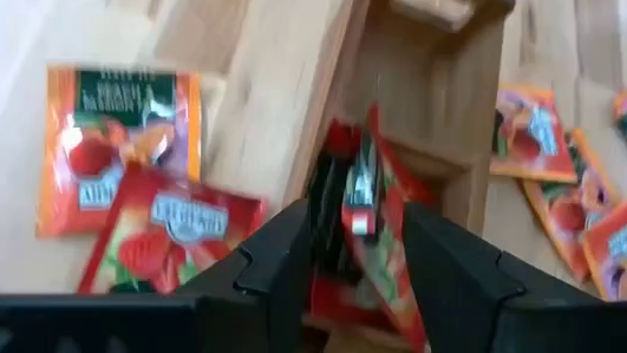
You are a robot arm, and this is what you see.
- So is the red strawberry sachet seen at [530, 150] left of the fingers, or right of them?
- right
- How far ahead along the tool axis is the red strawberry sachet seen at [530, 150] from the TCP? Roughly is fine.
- 12cm
